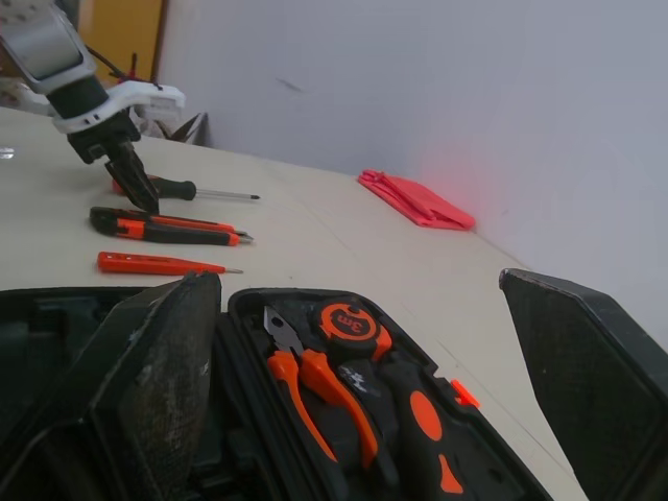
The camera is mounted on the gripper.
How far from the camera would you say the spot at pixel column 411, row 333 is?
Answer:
0.410 meters
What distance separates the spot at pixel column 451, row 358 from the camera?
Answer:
0.392 meters
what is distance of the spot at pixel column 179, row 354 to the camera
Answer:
0.070 meters
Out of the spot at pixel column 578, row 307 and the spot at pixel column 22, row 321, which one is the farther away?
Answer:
The spot at pixel column 22, row 321
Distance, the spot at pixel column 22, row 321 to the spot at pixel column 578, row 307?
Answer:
0.289 meters
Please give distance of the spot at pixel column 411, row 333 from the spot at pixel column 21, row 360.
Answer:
0.312 meters
